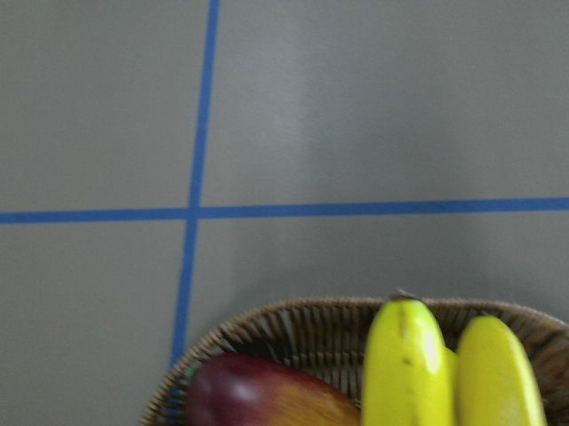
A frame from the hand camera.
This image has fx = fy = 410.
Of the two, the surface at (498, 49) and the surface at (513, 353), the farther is the surface at (498, 49).
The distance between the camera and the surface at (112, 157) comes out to 34cm.
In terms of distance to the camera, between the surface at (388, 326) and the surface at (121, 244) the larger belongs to the surface at (121, 244).
